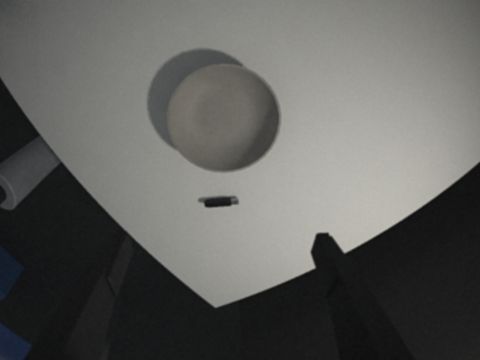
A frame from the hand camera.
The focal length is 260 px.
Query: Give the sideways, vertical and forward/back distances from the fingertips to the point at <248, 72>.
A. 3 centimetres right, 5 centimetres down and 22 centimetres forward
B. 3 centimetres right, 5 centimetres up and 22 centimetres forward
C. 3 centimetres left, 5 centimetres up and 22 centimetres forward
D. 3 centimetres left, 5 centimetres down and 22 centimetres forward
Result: B
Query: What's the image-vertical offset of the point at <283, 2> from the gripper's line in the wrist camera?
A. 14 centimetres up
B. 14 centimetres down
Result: A
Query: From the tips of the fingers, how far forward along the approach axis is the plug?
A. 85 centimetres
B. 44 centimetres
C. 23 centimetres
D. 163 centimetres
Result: C
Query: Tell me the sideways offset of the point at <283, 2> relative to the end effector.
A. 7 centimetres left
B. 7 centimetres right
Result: B
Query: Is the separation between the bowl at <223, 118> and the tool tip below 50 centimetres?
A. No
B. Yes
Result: B
